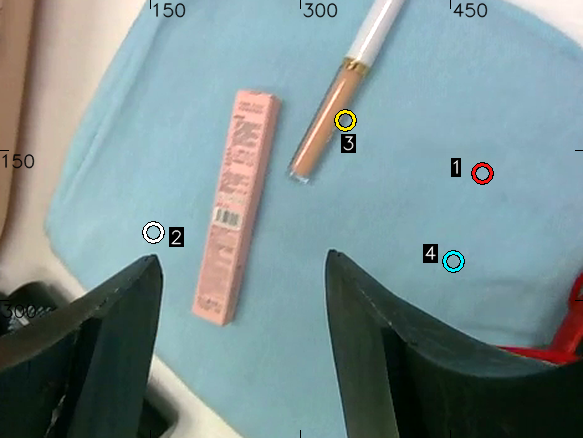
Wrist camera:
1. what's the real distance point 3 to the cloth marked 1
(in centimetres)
7.2
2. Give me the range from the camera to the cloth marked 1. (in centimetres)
23.9
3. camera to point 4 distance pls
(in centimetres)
24.6
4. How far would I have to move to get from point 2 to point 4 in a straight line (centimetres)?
16.8
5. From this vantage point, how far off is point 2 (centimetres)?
29.0
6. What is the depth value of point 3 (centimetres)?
25.7
